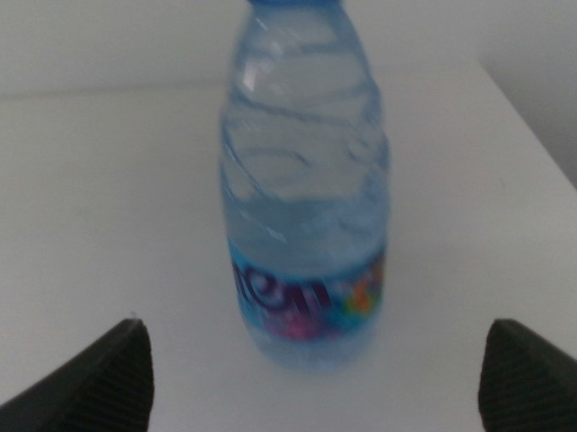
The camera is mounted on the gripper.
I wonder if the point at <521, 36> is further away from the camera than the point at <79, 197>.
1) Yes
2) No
1
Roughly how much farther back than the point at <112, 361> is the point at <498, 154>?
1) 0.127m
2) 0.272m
2
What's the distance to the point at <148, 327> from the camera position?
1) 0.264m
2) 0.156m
1
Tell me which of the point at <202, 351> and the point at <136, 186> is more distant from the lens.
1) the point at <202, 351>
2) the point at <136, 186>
2
